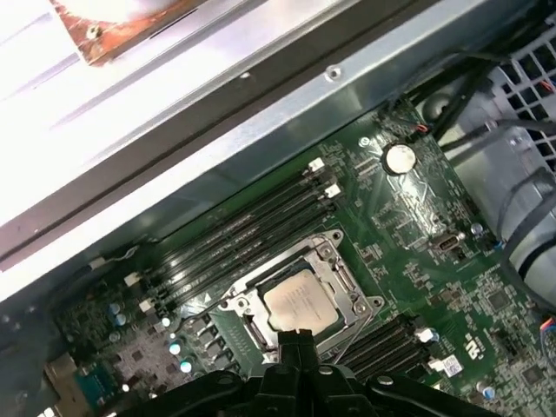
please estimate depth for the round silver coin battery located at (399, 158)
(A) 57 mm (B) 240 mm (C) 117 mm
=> (B)
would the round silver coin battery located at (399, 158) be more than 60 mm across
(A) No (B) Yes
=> (A)
